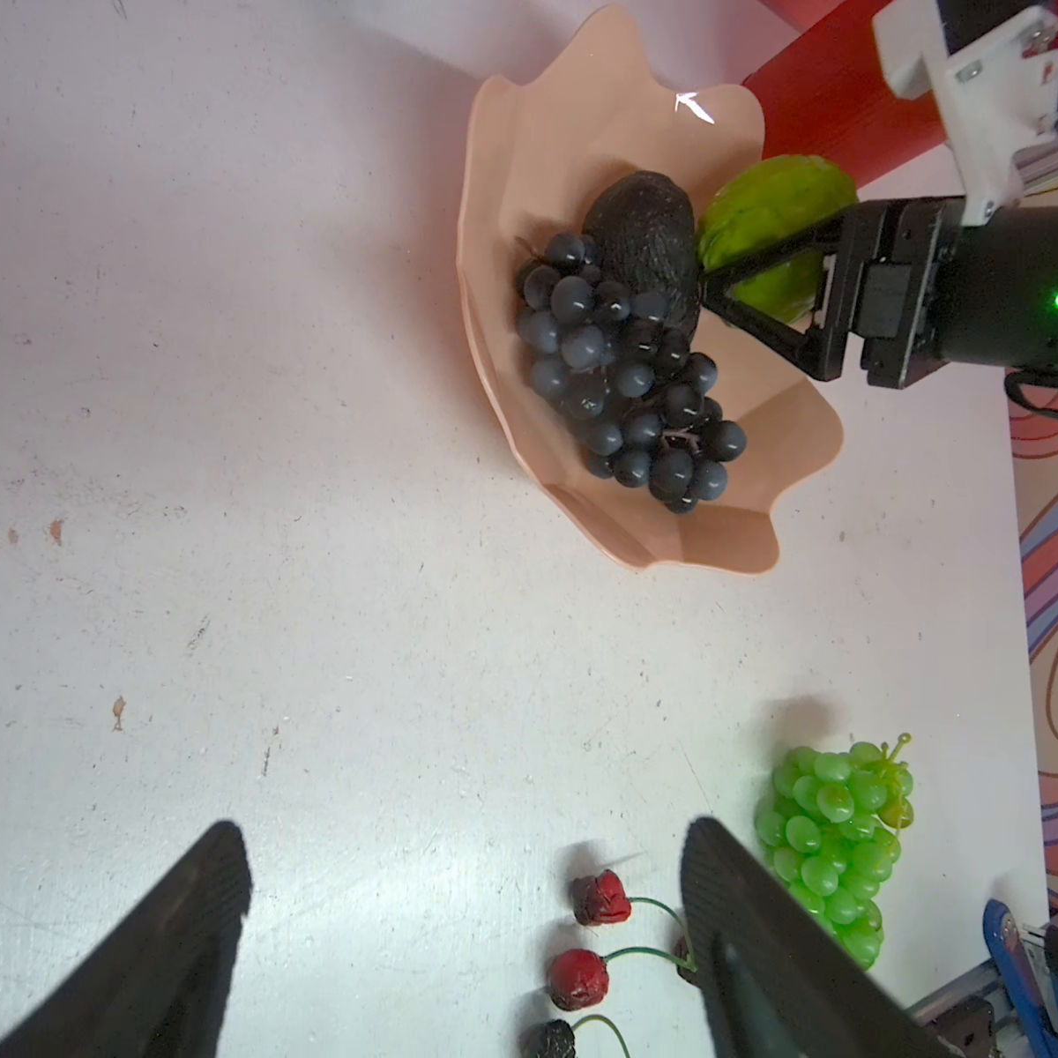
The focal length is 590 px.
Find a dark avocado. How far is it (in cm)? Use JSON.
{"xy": [638, 222], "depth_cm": 28.8}
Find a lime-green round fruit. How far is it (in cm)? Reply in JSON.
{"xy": [786, 192], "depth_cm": 27.7}
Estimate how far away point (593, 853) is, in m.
0.31
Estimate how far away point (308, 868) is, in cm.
23.9
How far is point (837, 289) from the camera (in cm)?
24.7
